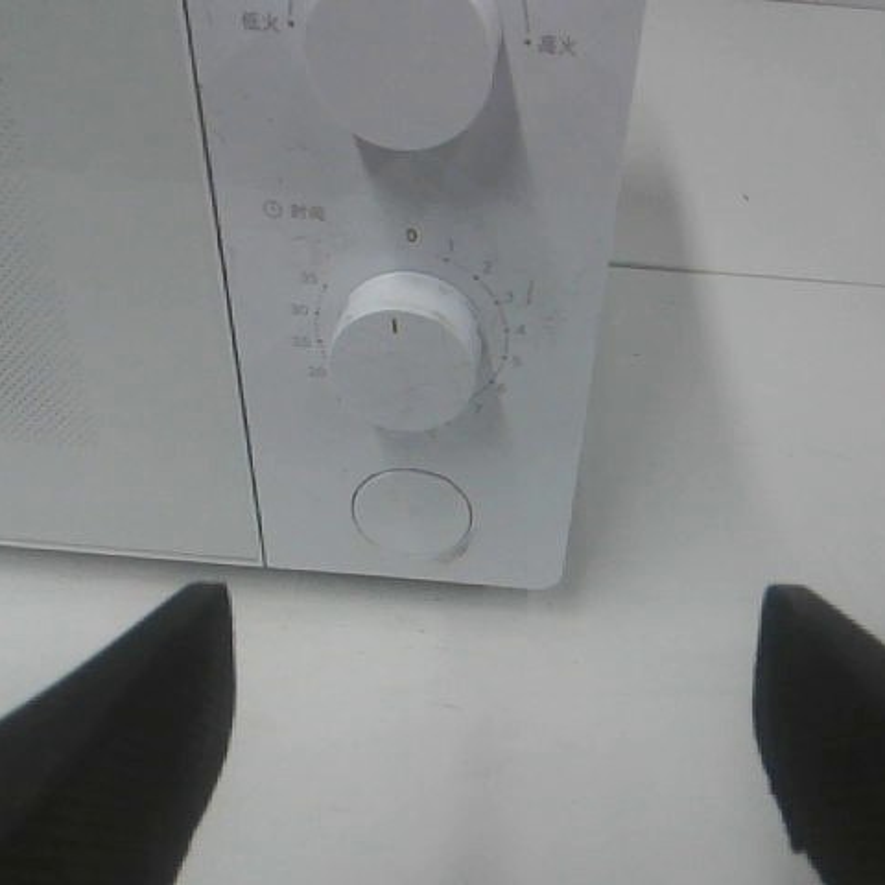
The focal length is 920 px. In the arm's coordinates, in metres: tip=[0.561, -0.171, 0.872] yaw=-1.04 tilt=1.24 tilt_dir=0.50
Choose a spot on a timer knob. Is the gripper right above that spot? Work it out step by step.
Timer knob: pixel (402, 351)
Spot straight below the gripper: below the picture
Gap right in the picture: about -0.019 m
Gap up in the picture: about 0.103 m
Picture right, in the arm's axes = (cos(yaw), sin(yaw)) = (cos(-1.04), sin(-1.04)) = (0.506, -0.862)
Picture up, in the arm's axes = (-sin(yaw), cos(yaw)) = (0.862, 0.506)
Move = gap right * picture right + gap up * picture up = -0.019 * (0.506, -0.862) + 0.103 * (0.862, 0.506) = (0.079, 0.068) m
Goal = tip + move = (0.561, -0.171) + (0.079, 0.068) = (0.640, -0.103) m
Length of the move = sqrt(0.079^2 + 0.068^2) = 0.104 m
Lined up (within 0.02 m)? 0.104 >= 0.02, so no
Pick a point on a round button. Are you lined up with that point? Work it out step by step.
Round button: pixel (413, 513)
Spot straight below the gripper: below the picture
Gap right in the picture: about -0.014 m
Gap up in the picture: about 0.117 m
Picture right, in the arm's axes = (cos(yaw), sin(yaw)) = (cos(-1.04), sin(-1.04)) = (0.506, -0.862)
Picture up, in the arm's axes = (-sin(yaw), cos(yaw)) = (0.862, 0.506)
Move = gap right * picture right + gap up * picture up = -0.014 * (0.506, -0.862) + 0.117 * (0.862, 0.506) = (0.094, 0.071) m
Goal = tip + move = (0.561, -0.171) + (0.094, 0.071) = (0.655, -0.100) m
Length of the move = sqrt(0.094^2 + 0.071^2) = 0.118 m
Lined up (within 0.02 m)? 0.118 >= 0.02, so no
